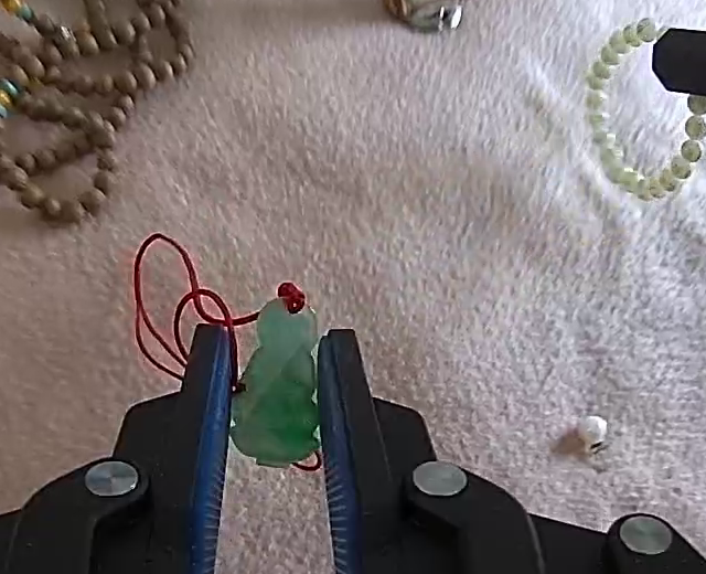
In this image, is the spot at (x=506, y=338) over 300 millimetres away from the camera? no
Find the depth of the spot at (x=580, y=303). 227 millimetres
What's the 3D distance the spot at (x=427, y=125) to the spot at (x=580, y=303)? 82 millimetres
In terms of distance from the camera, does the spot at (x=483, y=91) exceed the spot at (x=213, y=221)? yes
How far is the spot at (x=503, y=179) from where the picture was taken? 236 millimetres
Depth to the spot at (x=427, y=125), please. 233 millimetres
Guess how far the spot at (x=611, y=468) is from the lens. 206 millimetres
